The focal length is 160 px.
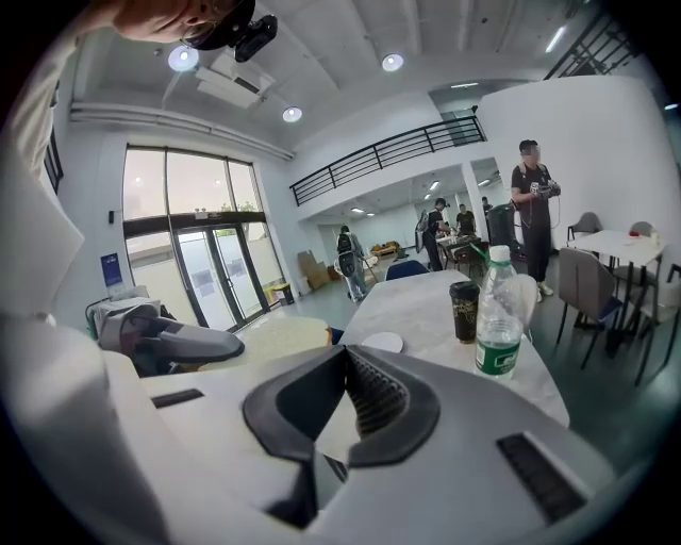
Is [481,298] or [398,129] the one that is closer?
[481,298]

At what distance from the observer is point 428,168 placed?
3367 millimetres

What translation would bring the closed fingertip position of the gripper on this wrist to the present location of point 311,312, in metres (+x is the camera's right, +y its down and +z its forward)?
(-0.686, 0.868, 3.190)

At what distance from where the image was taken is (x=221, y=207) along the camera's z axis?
319.9 centimetres

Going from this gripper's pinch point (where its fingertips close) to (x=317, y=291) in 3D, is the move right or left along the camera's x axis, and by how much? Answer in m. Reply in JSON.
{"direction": "left", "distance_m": 0.787}

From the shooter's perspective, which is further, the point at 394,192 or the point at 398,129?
the point at 394,192

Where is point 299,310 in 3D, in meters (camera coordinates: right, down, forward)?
(-1.025, 0.955, 3.573)

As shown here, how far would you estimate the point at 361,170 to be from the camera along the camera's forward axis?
4.09m

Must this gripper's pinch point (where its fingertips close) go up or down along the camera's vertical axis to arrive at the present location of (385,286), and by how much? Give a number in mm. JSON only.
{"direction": "down", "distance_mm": 80}

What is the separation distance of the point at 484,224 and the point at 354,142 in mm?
4135

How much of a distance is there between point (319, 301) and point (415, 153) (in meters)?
4.52

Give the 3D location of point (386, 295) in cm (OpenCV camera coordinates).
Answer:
(27.4, 17.0, 100.6)

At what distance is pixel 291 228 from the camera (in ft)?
15.74

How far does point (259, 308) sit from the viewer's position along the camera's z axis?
3.75 metres

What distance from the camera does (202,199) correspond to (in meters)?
2.77

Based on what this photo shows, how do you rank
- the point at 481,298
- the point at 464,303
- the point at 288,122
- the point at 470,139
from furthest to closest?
the point at 288,122, the point at 470,139, the point at 464,303, the point at 481,298

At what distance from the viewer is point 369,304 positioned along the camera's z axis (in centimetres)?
94.2

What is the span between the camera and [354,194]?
13.885ft

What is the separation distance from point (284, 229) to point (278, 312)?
94.43 inches

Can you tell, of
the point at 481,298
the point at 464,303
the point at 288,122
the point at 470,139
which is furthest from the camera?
the point at 288,122

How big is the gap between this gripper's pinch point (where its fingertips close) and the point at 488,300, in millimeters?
267

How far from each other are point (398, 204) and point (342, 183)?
2.46m

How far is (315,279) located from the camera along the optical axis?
17.023 feet

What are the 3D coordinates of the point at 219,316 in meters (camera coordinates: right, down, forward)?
(-2.644, 1.018, 2.855)

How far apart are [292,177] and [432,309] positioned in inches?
228.99

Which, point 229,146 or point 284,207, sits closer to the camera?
point 229,146

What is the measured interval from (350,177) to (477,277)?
156.59 inches
